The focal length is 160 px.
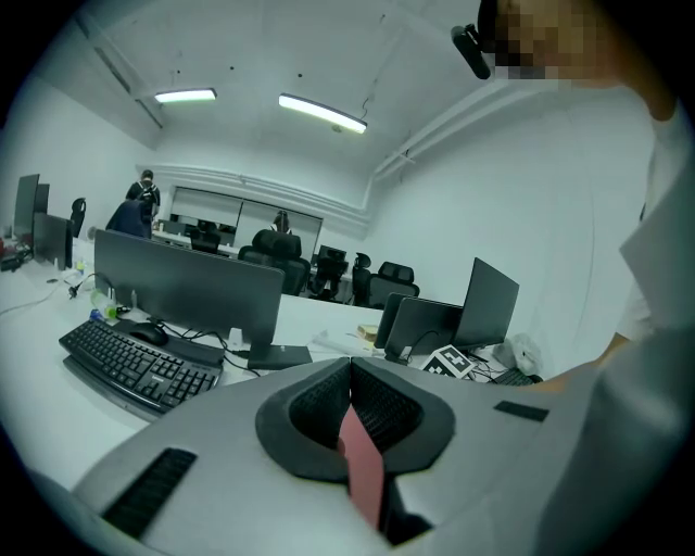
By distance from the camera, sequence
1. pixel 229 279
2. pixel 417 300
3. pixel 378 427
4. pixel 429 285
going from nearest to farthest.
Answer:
pixel 378 427, pixel 229 279, pixel 417 300, pixel 429 285

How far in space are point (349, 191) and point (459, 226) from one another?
2.24 m

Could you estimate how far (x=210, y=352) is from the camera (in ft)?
1.06

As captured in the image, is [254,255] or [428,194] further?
[428,194]

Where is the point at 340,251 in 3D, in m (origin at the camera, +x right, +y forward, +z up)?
(-0.135, 2.667, 0.428)

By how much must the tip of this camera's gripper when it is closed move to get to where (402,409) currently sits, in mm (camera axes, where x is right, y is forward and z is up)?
(16, -49, -7)

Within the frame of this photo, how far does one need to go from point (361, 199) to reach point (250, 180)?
2112mm

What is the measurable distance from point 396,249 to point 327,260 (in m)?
1.12

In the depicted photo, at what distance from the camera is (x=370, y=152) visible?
2676 millimetres

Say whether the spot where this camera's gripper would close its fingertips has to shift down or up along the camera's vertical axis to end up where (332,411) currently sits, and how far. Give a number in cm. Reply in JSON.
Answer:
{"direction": "down", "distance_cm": 2.6}

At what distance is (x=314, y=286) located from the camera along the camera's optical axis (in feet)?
8.94

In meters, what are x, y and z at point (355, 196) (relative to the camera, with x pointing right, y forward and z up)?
(0.138, 3.058, 1.618)

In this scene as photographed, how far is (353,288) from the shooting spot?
6.996 feet

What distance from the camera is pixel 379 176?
9.502ft

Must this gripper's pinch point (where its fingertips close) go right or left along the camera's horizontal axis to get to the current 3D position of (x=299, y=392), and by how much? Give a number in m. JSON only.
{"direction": "left", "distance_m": 0.030}

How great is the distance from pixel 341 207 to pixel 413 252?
164.9 cm

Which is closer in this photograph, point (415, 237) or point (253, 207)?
point (415, 237)

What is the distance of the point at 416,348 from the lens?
0.63m

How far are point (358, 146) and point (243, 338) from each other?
135.04 inches

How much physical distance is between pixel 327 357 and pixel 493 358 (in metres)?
0.99

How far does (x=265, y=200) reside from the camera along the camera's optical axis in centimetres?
299.5

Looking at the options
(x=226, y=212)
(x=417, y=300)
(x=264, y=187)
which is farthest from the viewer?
(x=226, y=212)

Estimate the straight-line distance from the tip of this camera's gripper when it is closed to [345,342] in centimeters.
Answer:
52.0

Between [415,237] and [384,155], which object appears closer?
[415,237]

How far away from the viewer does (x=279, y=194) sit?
2.89m

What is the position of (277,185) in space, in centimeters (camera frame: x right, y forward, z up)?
(-123.8, 250.7, 160.8)

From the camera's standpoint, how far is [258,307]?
433 mm
